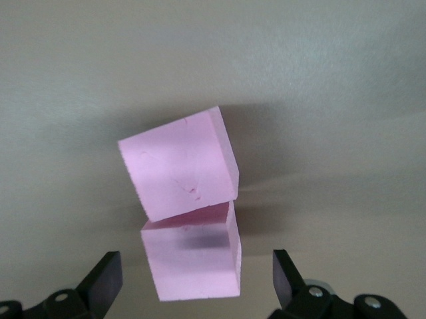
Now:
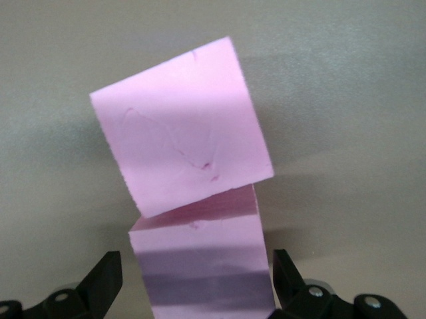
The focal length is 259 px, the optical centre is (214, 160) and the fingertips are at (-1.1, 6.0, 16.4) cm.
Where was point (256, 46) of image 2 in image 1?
[236, 97]
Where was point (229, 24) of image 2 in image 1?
[216, 82]
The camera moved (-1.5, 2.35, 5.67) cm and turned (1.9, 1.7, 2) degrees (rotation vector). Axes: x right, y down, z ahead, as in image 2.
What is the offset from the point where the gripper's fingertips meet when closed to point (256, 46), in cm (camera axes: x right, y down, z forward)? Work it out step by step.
Same point in image 1: (236, 97)
Lens distortion: small
Without the rotation = (236, 97) rotated by (-1.9, -1.7, -2) degrees = (226, 106)
Disparity in y = 106 - 46 = 60 px
Pixels from centre = 106 - 160 = -54 px
Depth = (focal length * move down - pixels from centre * move ahead) / disparity = (259 * 2.35 - (-54) * 5.67) / 60 = (608.65 - (-306.18)) / 60 = 914.83 / 60 = 15.2 cm
Right of the camera = (x - centre x) * depth / focal length = (256 - 214) * 15.2 / 259 = 2.5 cm
Down from the camera = (y - centre y) * depth / focal length = (46 - 160) * 15.2 / 259 = -6.7 cm
Offset = (right, down, depth) - fingertips = (2.5, -6.7, 15.2) - (-1.1, 6.0, 16.4) = (3.6, -12.7, -1.2) cm
Between the fingers? no
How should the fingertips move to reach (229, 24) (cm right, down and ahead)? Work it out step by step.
Same point in image 1: (216, 82)
Lens distortion: small
Without the rotation = (216, 82) rotated by (-1.9, -1.7, -2) degrees = (206, 91)
Disparity in y = 91 - 24 = 67 px
Pixels from centre = 91 - 160 = -69 px
Depth = (focal length * move down - pixels from centre * move ahead) / disparity = (259 * 2.35 - (-69) * 5.67) / 67 = (608.65 - (-391.23)) / 67 = 999.88 / 67 = 14.9 cm
Right of the camera = (x - centre x) * depth / focal length = (229 - 214) * 14.9 / 259 = 0.9 cm
Down from the camera = (y - centre y) * depth / focal length = (24 - 160) * 14.9 / 259 = -7.8 cm
Offset = (right, down, depth) - fingertips = (0.9, -7.8, 14.9) - (-1.1, 6.0, 16.4) = (2.0, -13.8, -1.5) cm
Between the fingers? no
